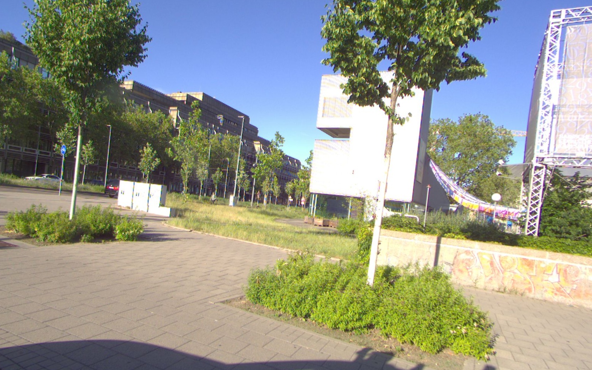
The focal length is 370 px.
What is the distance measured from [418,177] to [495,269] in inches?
1037

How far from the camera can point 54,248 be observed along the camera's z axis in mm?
6671

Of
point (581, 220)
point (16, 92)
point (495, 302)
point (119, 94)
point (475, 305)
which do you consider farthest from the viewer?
point (16, 92)

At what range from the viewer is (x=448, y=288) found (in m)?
4.44

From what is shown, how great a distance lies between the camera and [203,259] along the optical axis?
290 inches

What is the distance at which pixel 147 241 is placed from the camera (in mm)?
8689

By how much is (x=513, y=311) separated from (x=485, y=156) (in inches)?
2663

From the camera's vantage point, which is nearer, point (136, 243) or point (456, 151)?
point (136, 243)

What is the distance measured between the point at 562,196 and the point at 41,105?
205 feet

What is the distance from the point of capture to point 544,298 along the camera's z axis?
7543 mm

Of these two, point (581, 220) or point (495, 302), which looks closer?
point (495, 302)

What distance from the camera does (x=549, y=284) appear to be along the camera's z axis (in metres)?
7.51

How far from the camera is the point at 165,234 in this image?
1030cm

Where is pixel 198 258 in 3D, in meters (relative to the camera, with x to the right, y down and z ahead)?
(-1.97, 1.43, 7.35)

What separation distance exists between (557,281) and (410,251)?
2753mm

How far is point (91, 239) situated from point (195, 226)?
15.6 ft

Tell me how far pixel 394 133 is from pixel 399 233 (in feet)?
13.2

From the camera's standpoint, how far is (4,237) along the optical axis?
7.27m

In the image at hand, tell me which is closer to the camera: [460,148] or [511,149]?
[460,148]

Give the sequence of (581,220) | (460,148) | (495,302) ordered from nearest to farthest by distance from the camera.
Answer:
(495,302) < (581,220) < (460,148)

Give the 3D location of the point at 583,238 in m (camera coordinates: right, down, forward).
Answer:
(9.65, 1.75, 13.10)

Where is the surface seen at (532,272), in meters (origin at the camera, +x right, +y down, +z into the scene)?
(4.70, 1.68, 7.65)

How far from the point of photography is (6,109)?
46155 millimetres
